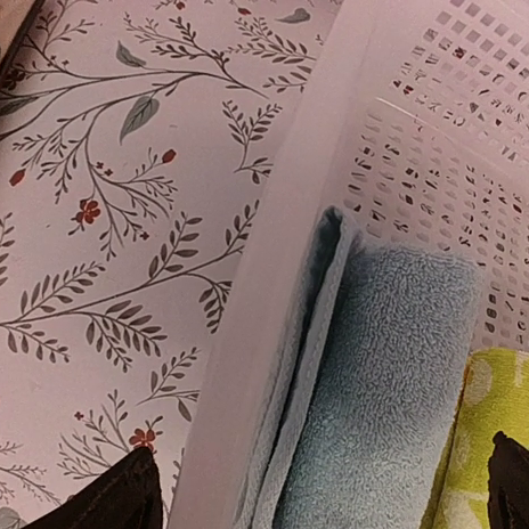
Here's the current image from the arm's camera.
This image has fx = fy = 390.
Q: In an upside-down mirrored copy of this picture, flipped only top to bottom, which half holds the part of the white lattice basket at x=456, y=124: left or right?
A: right
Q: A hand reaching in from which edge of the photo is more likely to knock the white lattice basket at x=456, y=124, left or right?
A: right
